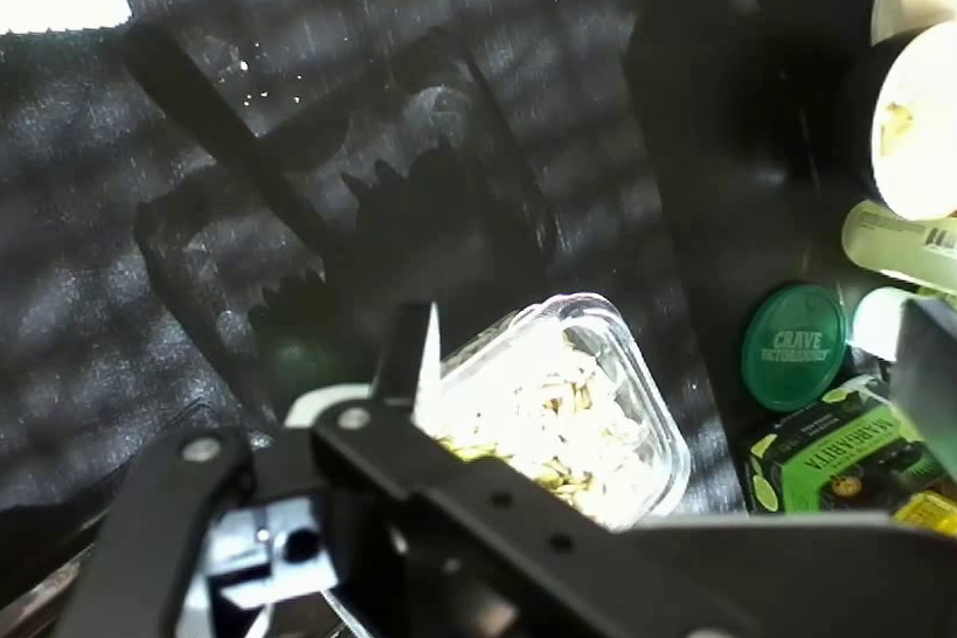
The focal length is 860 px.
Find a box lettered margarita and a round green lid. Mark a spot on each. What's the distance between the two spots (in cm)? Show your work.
Box lettered margarita: at (825, 455), depth ≈ 52.4 cm
Round green lid: at (793, 367), depth ≈ 55.7 cm
Offset in the image plane ≈ 4.9 cm
Depth offset = 55.7 - 52.4 = 3.3 cm
Distance = sqrt(offset in the image plane^2 + depth offset^2) = sqrt(4.9^2 + 3.3^2) = 5.9 cm
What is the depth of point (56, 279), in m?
0.361
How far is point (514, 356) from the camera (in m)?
0.406
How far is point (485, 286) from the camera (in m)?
0.453
